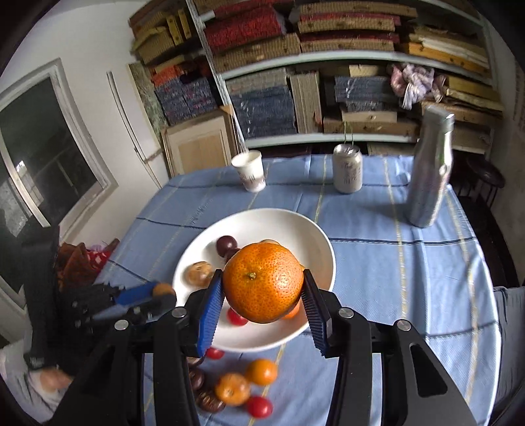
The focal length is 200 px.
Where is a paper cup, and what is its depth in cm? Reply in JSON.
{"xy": [248, 163], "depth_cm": 44.0}
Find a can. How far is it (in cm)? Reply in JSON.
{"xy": [347, 159], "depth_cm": 35.2}
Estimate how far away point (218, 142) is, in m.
1.26
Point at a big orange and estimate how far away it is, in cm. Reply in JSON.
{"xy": [263, 277], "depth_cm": 9.9}
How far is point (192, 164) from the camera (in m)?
1.40
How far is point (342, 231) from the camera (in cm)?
34.0
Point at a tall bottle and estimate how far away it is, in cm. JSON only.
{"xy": [432, 159], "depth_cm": 21.3}
